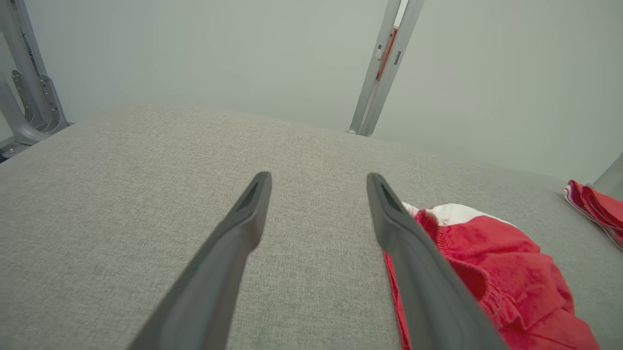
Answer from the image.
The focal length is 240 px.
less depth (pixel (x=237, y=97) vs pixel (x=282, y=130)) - pixel (x=282, y=130)
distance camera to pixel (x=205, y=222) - 22.2 centimeters
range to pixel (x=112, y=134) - 31.5 centimeters
